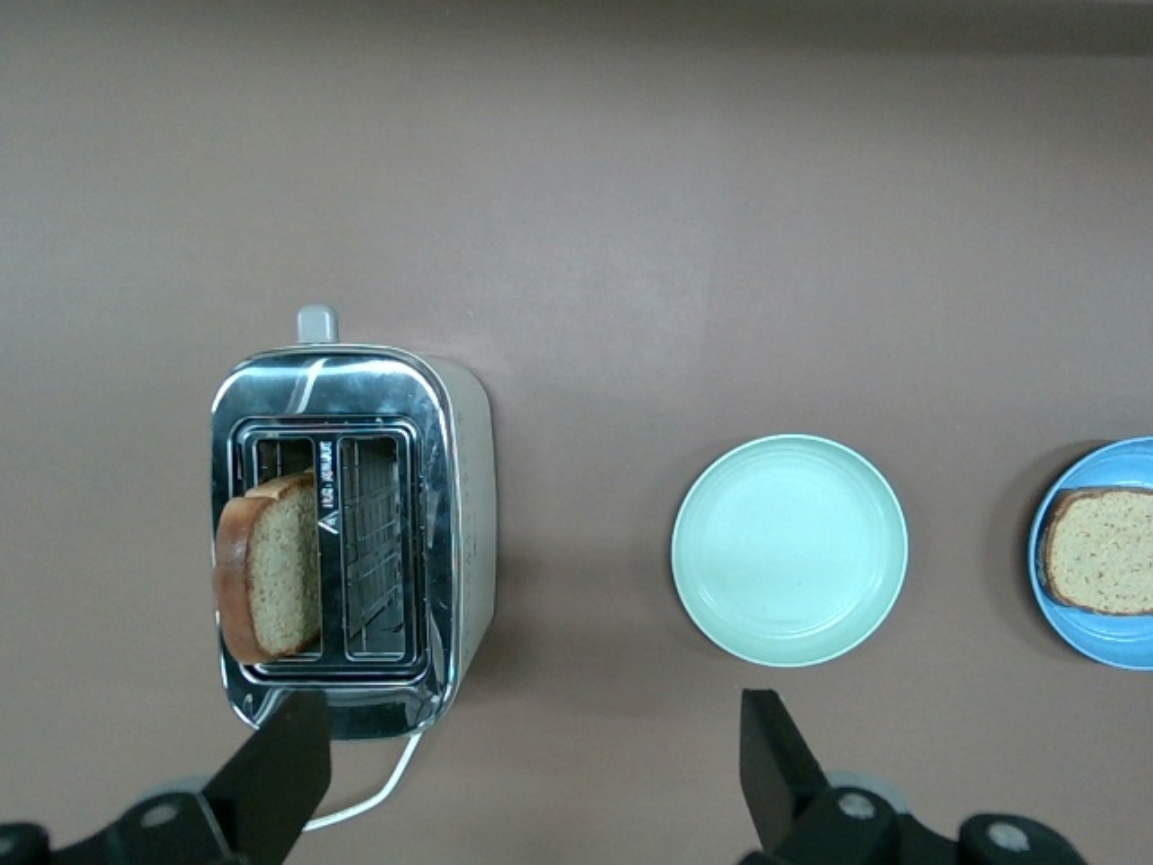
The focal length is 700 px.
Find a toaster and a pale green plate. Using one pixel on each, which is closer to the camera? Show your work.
Toaster: pixel (460, 523), depth ≈ 43.3 cm
Pale green plate: pixel (789, 550), depth ≈ 59.7 cm
Compare the depths: 43.3 < 59.7
Answer: toaster
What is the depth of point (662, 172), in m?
0.583
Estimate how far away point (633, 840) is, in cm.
62.4
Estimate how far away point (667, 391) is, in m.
0.596
